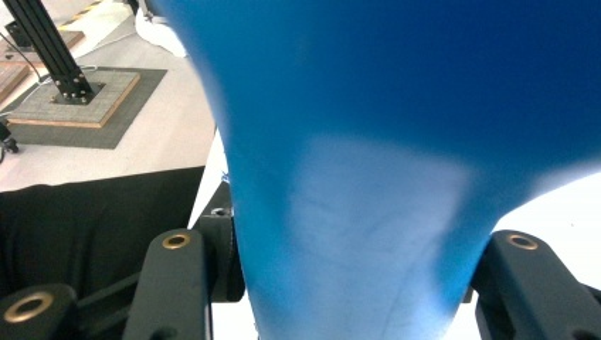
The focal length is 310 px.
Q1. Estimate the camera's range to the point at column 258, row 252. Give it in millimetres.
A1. 68

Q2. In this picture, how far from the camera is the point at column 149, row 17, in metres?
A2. 1.844

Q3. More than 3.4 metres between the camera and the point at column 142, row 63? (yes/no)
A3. No

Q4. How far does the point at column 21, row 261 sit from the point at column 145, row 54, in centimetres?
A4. 171.1

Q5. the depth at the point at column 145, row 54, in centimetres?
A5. 173.1

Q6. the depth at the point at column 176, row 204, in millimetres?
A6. 394

